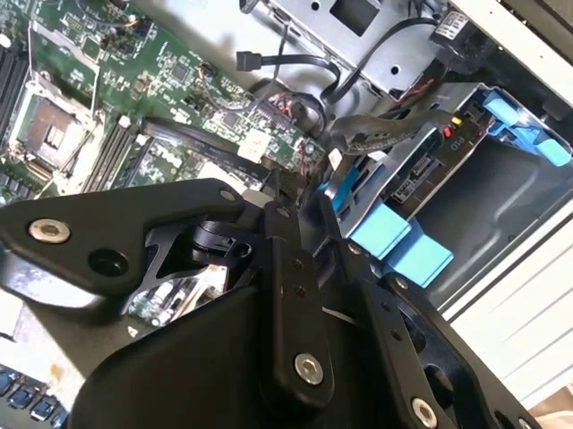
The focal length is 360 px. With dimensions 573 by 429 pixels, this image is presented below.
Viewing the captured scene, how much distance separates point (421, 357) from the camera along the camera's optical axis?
0.10 m

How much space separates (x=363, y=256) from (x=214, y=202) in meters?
0.05

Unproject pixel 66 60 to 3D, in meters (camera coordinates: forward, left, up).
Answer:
(0.309, 0.193, 0.136)

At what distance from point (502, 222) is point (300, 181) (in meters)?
0.14

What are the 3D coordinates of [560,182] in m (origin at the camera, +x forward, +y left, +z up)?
(0.180, -0.142, 0.016)

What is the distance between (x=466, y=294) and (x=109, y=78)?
325 mm

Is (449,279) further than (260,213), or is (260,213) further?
(449,279)

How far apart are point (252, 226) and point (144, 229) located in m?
0.04

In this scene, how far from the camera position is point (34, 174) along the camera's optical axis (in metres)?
0.35

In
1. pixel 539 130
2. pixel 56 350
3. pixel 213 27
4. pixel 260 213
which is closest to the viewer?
pixel 56 350

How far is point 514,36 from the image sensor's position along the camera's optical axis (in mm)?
142

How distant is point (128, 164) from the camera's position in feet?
1.04

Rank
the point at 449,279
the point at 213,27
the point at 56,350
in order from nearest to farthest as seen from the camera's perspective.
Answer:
the point at 56,350 → the point at 449,279 → the point at 213,27

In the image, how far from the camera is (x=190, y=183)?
105 millimetres

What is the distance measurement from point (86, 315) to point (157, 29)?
297 millimetres

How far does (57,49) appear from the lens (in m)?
0.31

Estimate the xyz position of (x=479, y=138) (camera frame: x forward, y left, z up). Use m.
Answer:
(0.176, -0.097, 0.038)

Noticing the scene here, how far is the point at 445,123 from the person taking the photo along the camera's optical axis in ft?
0.55

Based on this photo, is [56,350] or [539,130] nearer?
[56,350]

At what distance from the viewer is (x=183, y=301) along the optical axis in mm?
377

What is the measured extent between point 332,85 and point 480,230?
5.48 inches

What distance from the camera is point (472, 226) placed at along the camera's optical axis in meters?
0.22

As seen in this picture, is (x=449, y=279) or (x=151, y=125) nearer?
(x=151, y=125)
